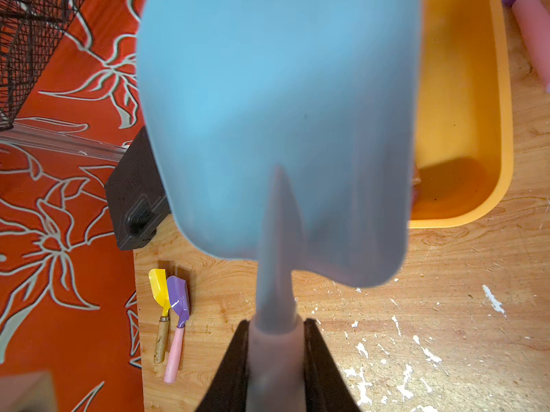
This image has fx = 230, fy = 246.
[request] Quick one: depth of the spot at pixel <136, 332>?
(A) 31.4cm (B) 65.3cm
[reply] (B)
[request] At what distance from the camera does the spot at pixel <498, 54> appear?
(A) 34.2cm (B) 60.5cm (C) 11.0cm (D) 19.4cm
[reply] (D)
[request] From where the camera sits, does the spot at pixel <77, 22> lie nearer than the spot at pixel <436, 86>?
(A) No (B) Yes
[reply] (A)
